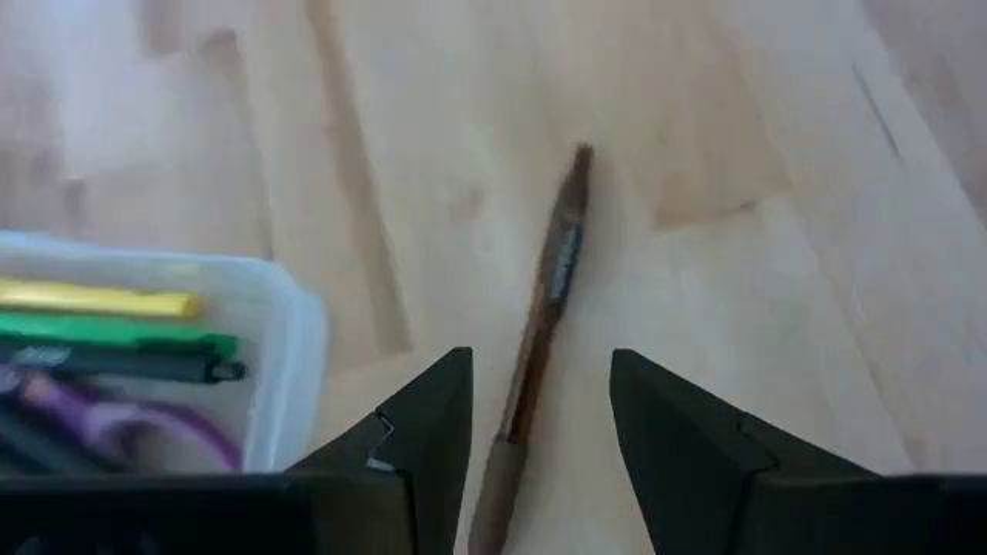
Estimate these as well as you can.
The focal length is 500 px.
**If the yellow pencil at (93, 298) switched sides relative to the gripper, would it end up on the camera's right?**
Yes.

**Would the green pen at (107, 327) mostly fit inside a crop of the image's right half?**
No.

**If a hook dragged the green pen at (107, 327) horizontally until it reached the nearer side edge of the picture, would it move left or right?**
Left.

